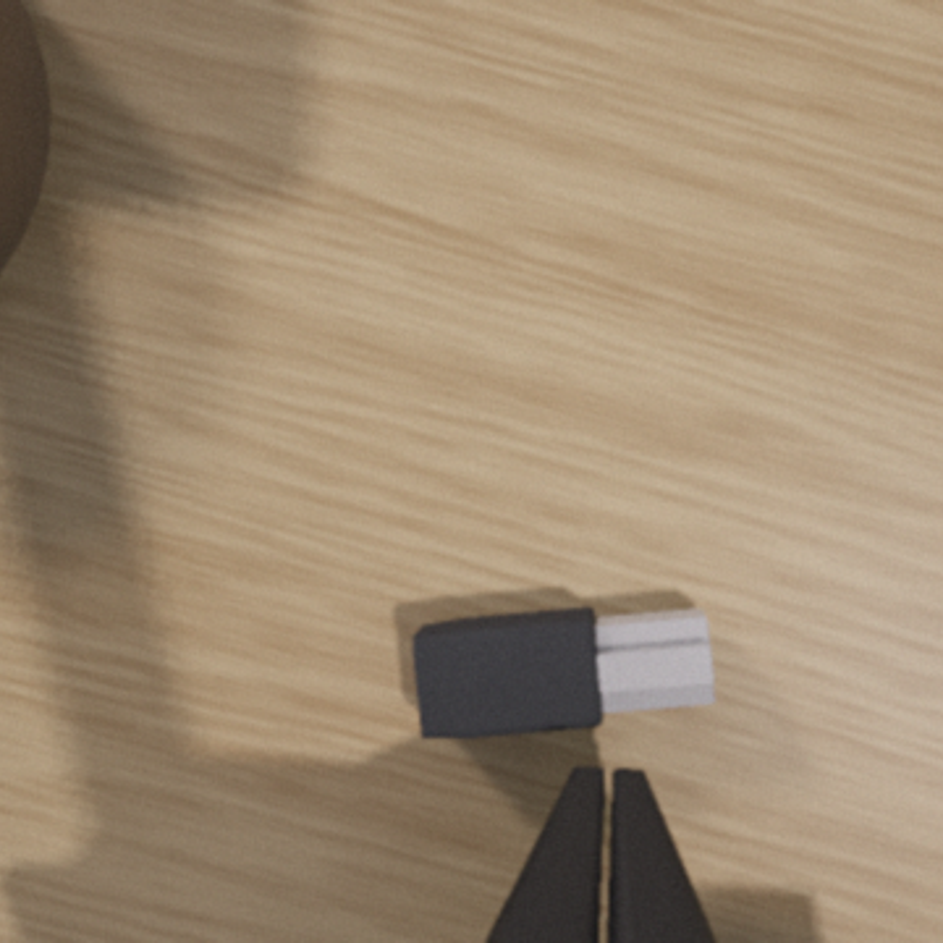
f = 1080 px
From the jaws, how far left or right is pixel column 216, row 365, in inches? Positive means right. -2.2
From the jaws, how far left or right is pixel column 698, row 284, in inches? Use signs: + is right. 0.4
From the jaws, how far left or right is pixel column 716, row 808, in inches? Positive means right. 0.6
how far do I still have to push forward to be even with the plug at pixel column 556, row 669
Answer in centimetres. 1.2
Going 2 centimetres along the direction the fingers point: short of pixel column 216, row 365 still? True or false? true
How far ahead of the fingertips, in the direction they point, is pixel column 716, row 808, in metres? 0.008
